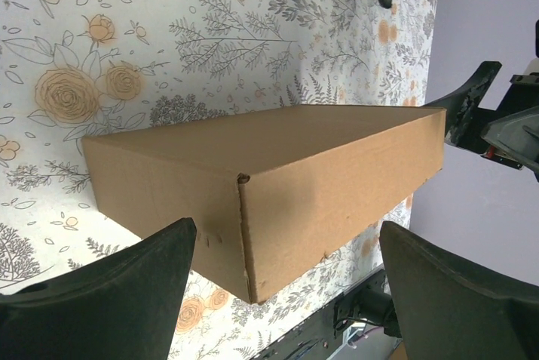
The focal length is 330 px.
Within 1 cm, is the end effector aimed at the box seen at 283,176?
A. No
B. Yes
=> A.
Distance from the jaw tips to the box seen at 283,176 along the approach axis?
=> 0.4 in
